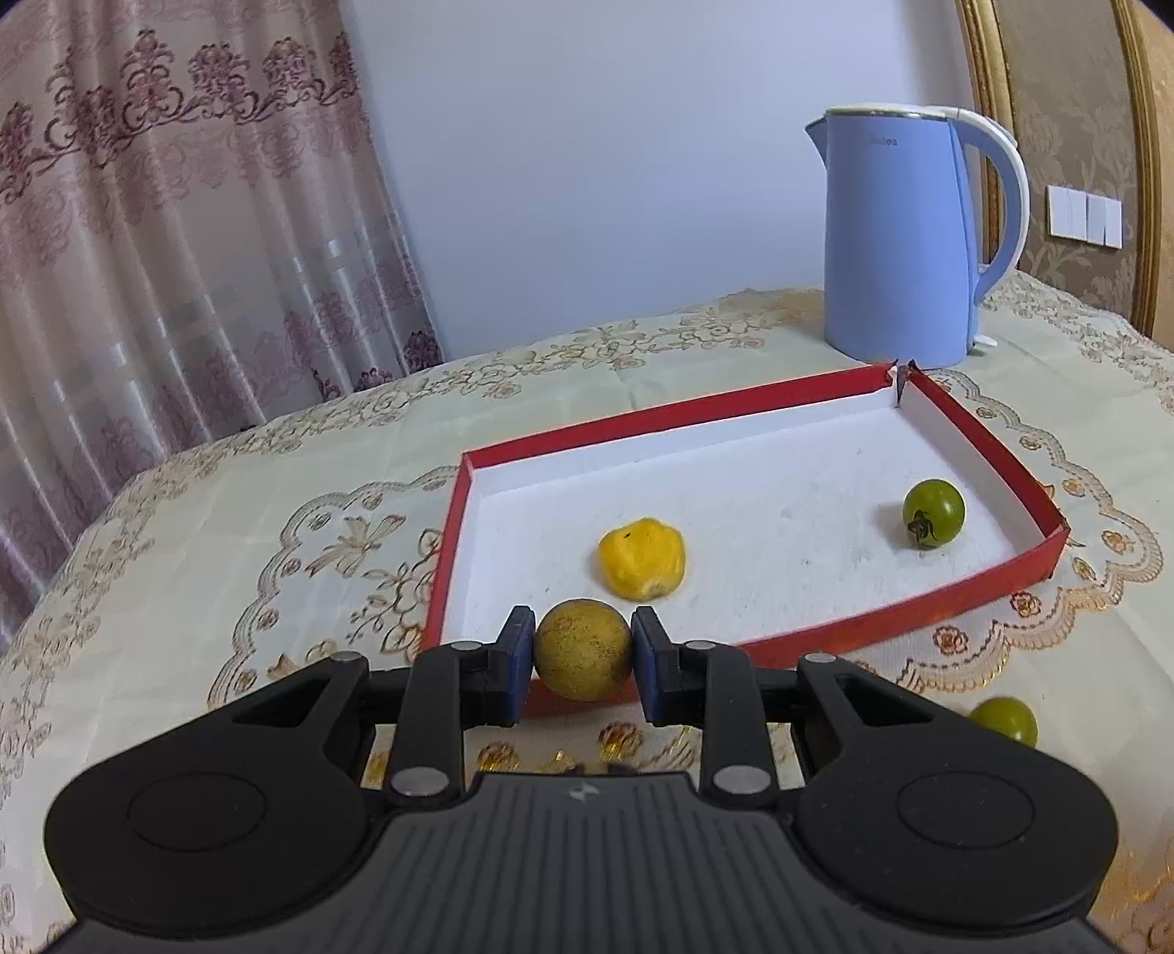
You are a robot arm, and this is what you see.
### An instruction says 'move ___ from the green tomato at column 935, row 508 to reach the round yellowish fruit at column 642, row 558' in the camera's view. Which word would make it wrong, left or right?
Right.

### With depth measured from the camera, does `depth(the round brownish-yellow fruit at column 580, row 641) > depth(the green tomato at column 935, row 508)` hold?
No.

### In standard pixel coordinates, does the round brownish-yellow fruit at column 580, row 641 have a larger x-coordinate than the green tomato at column 935, row 508?
No.

